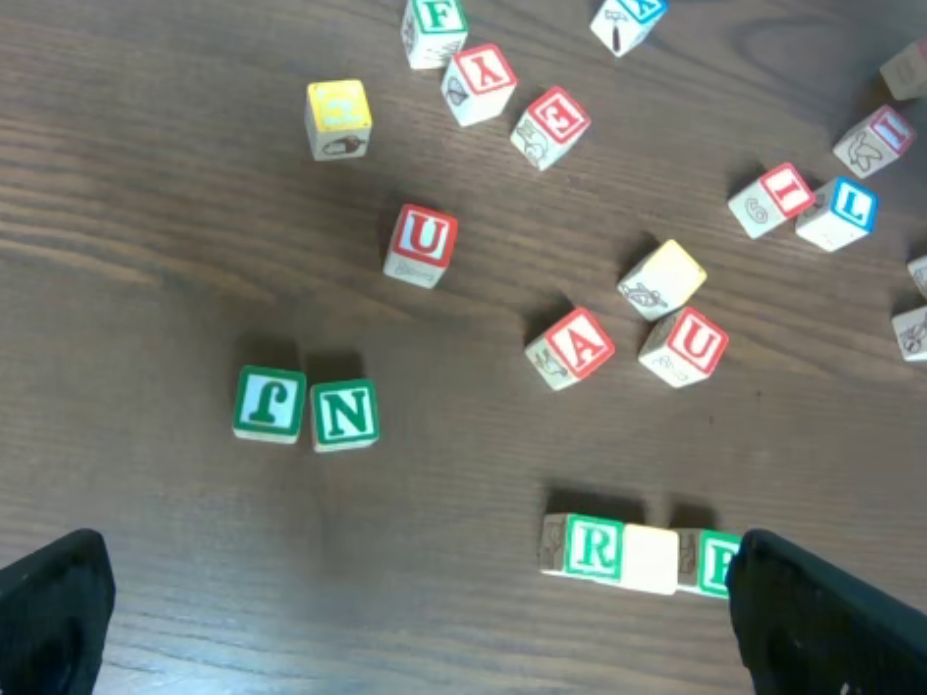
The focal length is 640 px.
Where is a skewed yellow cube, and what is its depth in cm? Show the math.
Pixel: (338, 112)
Endpoints: (335, 81), (342, 157)
Apparent size = √((342 - 335)² + (157 - 81)²) = 76 px
Real size ≈ 4.0 cm
Distance from the camera = focal length · real size / apparent size = 640 · 4.0 / 76 = 33.7 cm
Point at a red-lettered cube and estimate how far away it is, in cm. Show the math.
Pixel: (574, 348)
Endpoints: (541, 372), (601, 327)
Apparent size = √((601 - 541)² + (372 - 327)²) = 75 px
Real size ≈ 3.9 cm
Distance from the camera = focal length · real size / apparent size = 640 · 3.9 / 75 = 33.3 cm
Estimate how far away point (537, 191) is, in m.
0.389
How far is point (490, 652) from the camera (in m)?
0.313
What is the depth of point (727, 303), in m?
0.396
